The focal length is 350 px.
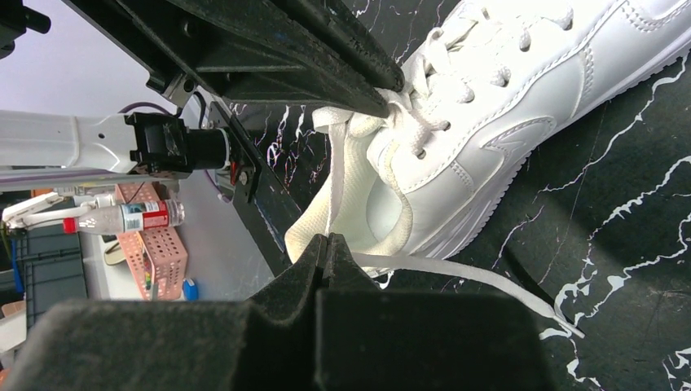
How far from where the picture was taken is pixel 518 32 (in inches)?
4.81

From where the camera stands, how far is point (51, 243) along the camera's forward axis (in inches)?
90.00

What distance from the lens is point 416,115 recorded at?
138 mm

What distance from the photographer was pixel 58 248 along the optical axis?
2296 mm

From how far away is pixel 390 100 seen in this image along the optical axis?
5.55 inches

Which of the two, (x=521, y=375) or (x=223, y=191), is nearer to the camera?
(x=521, y=375)

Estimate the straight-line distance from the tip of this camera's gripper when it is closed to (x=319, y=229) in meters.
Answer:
0.057

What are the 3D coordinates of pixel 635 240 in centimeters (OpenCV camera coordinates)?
(14.2, 2.0, 17.1)

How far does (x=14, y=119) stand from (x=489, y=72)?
1.503ft

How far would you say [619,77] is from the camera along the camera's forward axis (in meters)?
0.138

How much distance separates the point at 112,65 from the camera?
662 millimetres

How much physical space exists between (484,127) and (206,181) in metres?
0.631

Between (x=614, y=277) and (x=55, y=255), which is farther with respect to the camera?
(x=55, y=255)

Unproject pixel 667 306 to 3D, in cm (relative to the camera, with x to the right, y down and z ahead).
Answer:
(15.2, 5.1, 16.5)

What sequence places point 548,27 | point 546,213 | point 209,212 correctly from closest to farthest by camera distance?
point 548,27 < point 546,213 < point 209,212

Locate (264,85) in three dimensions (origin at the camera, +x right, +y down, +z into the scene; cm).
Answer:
(-3.7, -5.1, 15.8)

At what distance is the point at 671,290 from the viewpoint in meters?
0.163

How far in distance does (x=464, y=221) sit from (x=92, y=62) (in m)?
0.741

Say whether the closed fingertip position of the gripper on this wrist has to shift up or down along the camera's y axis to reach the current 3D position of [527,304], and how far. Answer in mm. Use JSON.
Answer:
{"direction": "down", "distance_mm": 46}

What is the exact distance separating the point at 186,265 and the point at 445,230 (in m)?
0.821

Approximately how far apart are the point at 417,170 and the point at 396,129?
0.062ft

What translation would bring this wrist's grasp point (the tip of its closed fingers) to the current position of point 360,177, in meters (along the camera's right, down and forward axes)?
(0.015, -0.028, 0.022)

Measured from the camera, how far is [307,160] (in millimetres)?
391

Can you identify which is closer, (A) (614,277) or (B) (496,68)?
(B) (496,68)

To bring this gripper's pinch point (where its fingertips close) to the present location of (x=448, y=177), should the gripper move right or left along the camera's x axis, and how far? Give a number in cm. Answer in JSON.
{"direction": "right", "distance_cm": 5.0}

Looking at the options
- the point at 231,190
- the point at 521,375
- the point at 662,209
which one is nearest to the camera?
the point at 521,375

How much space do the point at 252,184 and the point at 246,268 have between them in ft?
0.482
